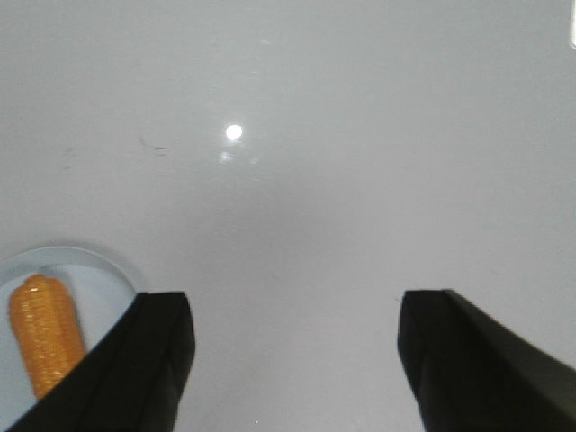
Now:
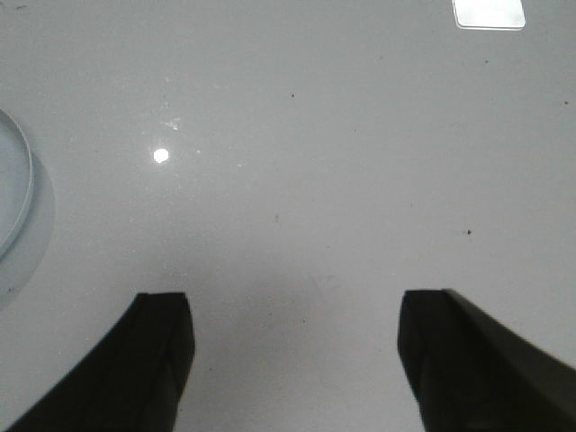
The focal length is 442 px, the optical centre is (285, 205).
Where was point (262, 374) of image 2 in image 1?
out of view
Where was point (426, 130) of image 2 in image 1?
hidden
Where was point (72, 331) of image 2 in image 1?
out of view
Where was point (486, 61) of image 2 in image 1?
out of view
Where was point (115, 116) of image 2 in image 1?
[238, 297]
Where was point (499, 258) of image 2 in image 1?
out of view
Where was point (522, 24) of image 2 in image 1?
out of view
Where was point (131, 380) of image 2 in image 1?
on the gripper
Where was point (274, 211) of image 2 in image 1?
out of view
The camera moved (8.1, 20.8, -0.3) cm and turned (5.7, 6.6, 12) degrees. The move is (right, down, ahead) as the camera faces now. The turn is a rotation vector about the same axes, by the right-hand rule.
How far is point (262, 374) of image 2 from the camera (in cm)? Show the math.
In image 1: out of view, so can't triangulate
Depth ≈ 30.2 cm
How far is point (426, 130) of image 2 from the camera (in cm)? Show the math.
In image 1: hidden, so can't triangulate
Depth ≈ 38.6 cm
